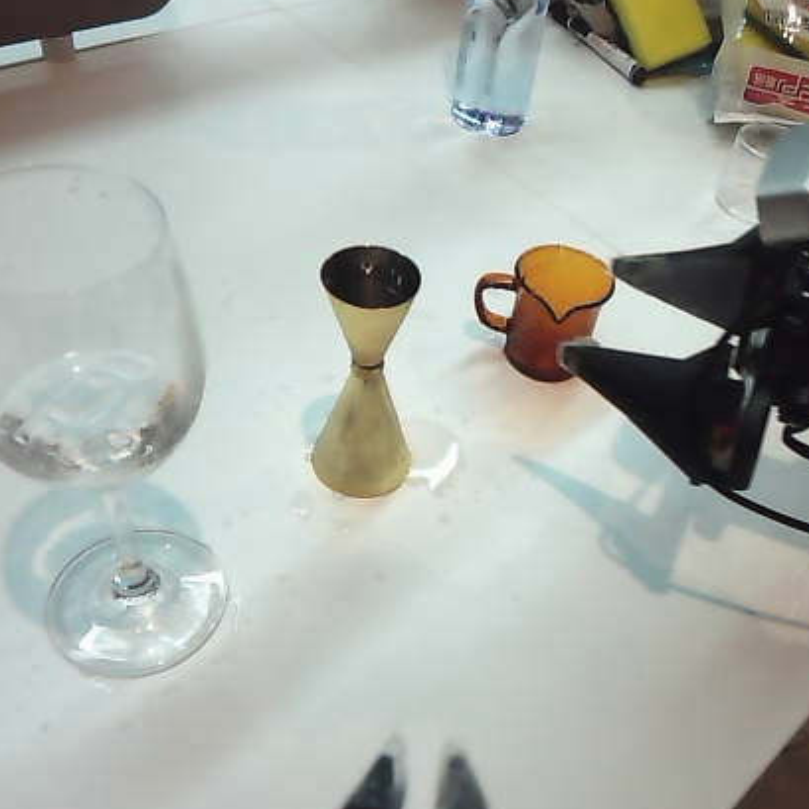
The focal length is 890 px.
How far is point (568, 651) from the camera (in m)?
0.418
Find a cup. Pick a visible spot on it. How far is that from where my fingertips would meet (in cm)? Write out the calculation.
Where the fingertips would meet: at (419, 789), depth ≈ 9.5 cm
Cup: at (558, 283), depth ≈ 51.6 cm
Ahead = object depth − fingertip depth = 51.6 − 9.5 = 42.1 cm
Right of the fingertips ≈ 3.9 cm
Down from the fingertips ≈ -12.2 cm
Straight-line distance = √(ahead² + right² + down²) = √(42.1² + 3.9² + (-12.2)²) = 44.0 cm
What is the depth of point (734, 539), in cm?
48.1
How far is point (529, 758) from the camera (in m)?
0.381
